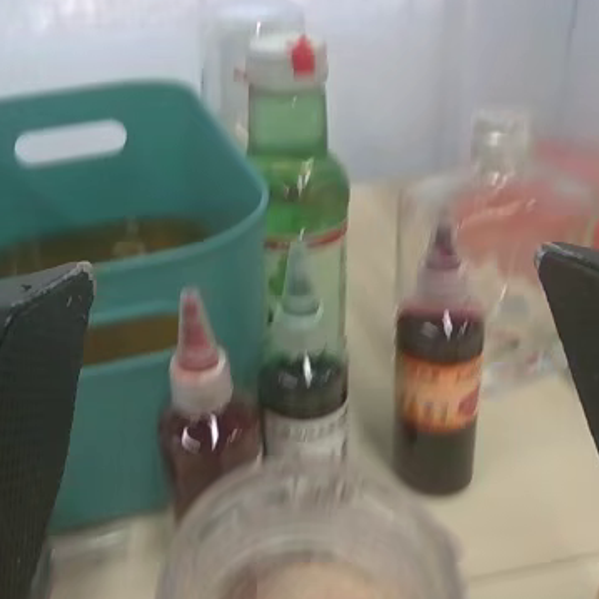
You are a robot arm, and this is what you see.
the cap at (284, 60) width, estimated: 1.5 in
